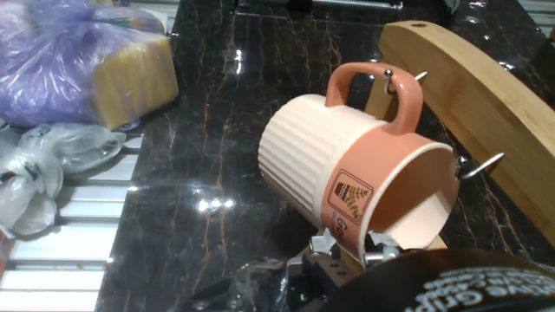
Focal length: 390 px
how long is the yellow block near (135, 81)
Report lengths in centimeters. 10.0 centimeters
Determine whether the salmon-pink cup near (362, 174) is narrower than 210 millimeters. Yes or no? yes
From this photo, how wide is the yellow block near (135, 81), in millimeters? 71 millimeters
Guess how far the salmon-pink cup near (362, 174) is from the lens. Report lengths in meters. 0.187 meters
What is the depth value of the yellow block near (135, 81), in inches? 16.0 inches
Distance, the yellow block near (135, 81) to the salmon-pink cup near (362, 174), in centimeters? 30.4 centimeters
